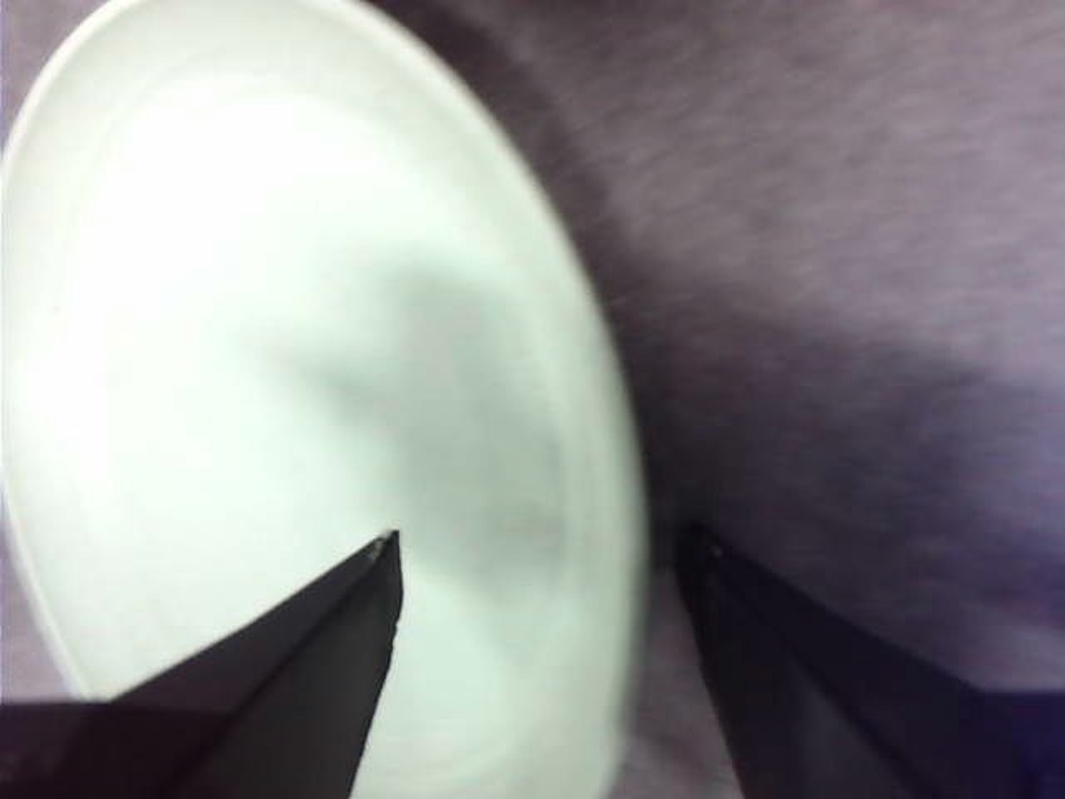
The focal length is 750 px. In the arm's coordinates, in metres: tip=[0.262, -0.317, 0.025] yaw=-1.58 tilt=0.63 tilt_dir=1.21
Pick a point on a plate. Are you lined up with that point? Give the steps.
Plate: at (305, 328)
Where the gripper would land if lowered vertically: (560, 545)
Gap right in the picture ~ -0.065 m
Gap up in the picture ~ 0.038 m
Picture right, in the arm's axes = (cos(yaw), sin(yaw)) = (cos(-1.58), sin(-1.58)) = (-0.009, -1.000)
Picture up, in the arm's axes = (-sin(yaw), cos(yaw)) = (1.000, -0.009)
Move = gap right * picture right + gap up * picture up = -0.065 * (-0.009, -1.000) + 0.038 * (1.000, -0.009) = (0.039, 0.065) m
New position = tip + move = (0.262, -0.317) + (0.039, 0.065) = (0.301, -0.252) m
Distance to move = sqrt(0.039**2 + 0.065**2) = 0.076 m
Lined up (within 0.02 m)? 0.076 >= 0.02, so no
